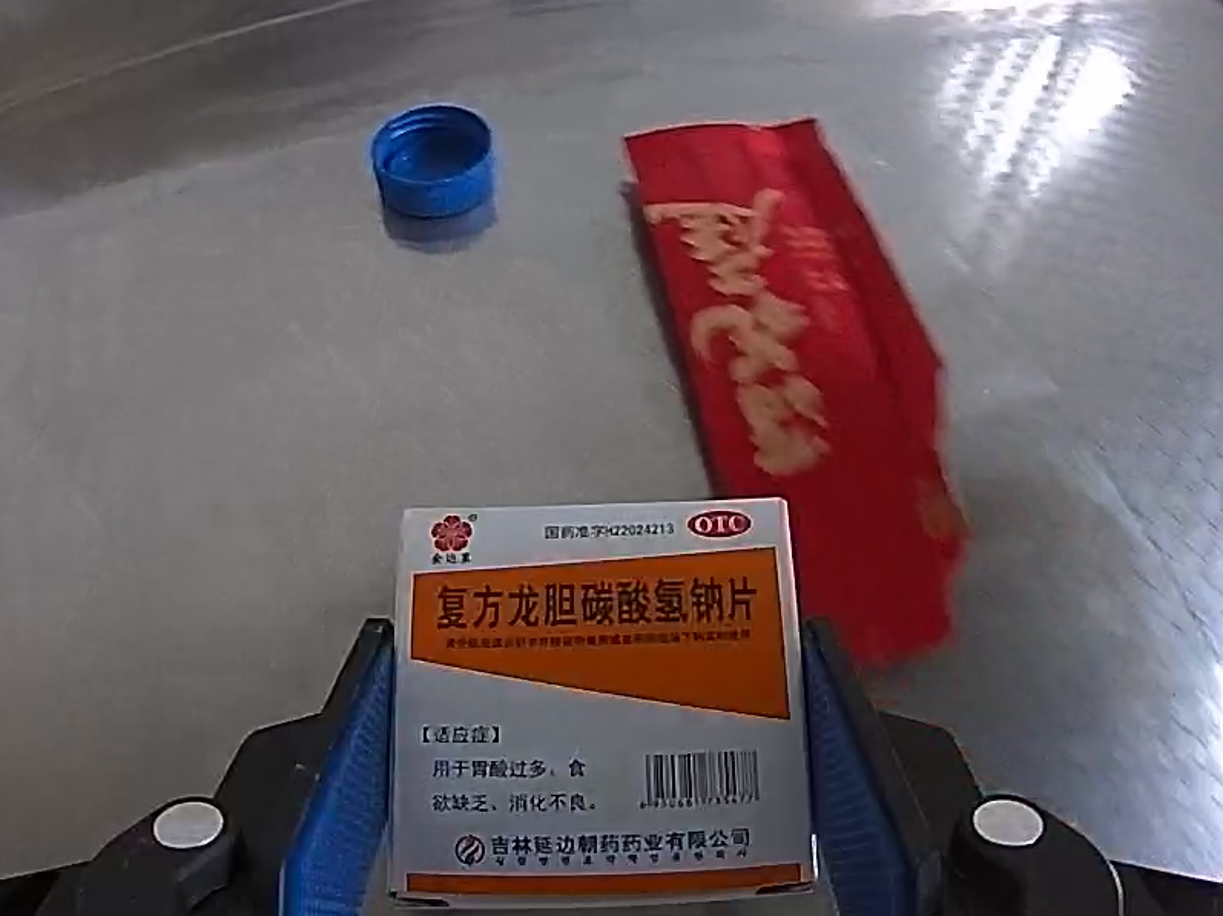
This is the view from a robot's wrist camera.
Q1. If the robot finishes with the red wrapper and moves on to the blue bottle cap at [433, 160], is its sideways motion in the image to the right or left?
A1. left

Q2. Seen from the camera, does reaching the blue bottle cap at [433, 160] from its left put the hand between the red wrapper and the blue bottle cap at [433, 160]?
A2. no

